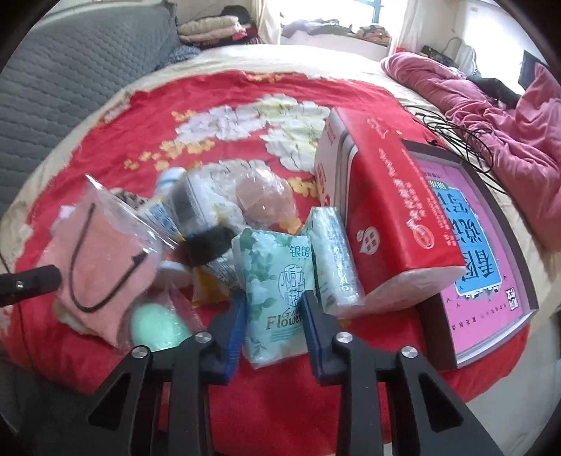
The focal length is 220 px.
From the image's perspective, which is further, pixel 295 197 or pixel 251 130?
pixel 251 130

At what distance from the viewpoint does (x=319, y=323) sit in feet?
0.30

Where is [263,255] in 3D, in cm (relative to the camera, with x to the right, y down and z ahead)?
(-0.7, 0.8, 12.1)

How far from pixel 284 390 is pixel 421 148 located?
37.7cm

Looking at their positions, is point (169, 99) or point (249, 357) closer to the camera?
point (249, 357)

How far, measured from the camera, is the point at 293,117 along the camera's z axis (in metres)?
0.34

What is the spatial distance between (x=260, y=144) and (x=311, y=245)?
0.637 ft

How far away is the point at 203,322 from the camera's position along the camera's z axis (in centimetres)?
15.0

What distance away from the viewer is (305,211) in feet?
0.70

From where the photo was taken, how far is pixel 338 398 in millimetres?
116

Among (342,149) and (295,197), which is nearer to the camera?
(342,149)

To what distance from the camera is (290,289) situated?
123 mm

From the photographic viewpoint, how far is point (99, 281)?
0.11 metres

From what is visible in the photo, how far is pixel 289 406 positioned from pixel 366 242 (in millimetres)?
118

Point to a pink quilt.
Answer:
(508, 116)

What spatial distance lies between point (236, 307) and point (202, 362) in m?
0.04

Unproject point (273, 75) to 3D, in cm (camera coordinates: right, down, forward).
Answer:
(-0.8, -47.9, 49.6)

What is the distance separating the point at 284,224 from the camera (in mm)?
193

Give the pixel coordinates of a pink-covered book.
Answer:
(484,267)
